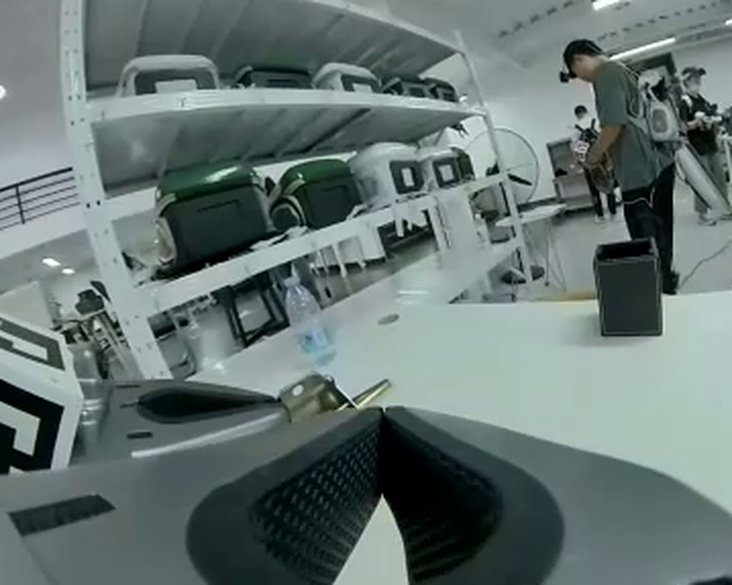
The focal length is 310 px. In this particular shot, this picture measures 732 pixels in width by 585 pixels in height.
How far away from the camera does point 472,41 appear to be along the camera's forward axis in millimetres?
2569

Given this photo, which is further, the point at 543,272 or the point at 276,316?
the point at 276,316

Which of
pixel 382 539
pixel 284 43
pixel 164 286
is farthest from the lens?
pixel 284 43

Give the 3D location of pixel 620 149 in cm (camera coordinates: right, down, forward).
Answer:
(128.9, -69.6, 116.1)

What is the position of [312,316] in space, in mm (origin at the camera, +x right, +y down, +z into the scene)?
(-106, 50, 619)

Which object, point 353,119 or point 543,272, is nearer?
point 353,119

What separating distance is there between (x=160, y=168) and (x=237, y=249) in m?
0.515

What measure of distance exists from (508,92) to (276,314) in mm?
4480

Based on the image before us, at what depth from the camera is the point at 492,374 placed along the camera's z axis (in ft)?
1.381

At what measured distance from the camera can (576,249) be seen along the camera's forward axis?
2684 millimetres

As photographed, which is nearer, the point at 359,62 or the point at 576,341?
the point at 576,341

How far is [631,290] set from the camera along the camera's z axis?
0.324m

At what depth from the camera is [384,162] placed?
110.1cm

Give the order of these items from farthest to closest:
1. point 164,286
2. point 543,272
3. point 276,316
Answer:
1. point 276,316
2. point 543,272
3. point 164,286

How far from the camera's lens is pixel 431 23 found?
2.074m

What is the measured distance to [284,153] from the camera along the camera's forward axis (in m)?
1.330

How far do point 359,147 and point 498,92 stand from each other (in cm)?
376.0

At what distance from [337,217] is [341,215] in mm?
19

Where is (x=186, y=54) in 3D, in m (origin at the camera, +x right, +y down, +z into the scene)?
(-0.683, -0.851, 0.858)

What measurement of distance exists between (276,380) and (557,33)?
15.087 ft

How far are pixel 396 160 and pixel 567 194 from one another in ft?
13.248

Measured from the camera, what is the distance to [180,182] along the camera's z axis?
682mm

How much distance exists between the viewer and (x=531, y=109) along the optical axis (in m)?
3.714
